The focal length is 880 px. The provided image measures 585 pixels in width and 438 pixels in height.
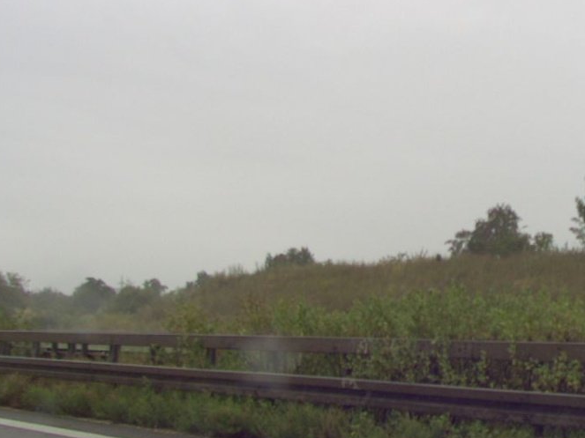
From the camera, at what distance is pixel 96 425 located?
12.4 m

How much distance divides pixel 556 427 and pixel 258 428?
11.8 feet

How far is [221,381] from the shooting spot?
11.3 m

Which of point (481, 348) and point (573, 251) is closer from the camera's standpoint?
point (481, 348)

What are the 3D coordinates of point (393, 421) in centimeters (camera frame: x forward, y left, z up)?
(958, -112, -219)

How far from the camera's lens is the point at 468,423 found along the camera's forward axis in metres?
8.29

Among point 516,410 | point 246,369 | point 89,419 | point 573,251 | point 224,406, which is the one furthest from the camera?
point 573,251

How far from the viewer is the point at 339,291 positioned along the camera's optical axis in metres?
53.3

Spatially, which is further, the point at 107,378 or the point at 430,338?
the point at 107,378

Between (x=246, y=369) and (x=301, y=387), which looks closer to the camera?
(x=301, y=387)

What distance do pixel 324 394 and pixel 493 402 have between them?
8.09ft

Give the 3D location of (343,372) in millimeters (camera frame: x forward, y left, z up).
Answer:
(10330, -609, -1759)

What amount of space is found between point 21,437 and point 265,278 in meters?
51.1

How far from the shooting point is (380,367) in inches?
371

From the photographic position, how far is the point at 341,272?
5624 cm

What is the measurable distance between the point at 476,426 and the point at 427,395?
1.95 feet

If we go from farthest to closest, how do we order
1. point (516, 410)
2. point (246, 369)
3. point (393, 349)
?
point (246, 369) > point (393, 349) > point (516, 410)

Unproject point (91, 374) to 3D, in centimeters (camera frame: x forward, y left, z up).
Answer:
(1382, 299, -230)

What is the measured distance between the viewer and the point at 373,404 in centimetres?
911

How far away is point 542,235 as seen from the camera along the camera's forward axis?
4882 centimetres

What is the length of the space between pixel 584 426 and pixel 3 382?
37.1 feet

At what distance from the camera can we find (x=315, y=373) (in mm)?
10764

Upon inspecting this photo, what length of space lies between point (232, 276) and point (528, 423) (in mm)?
58757
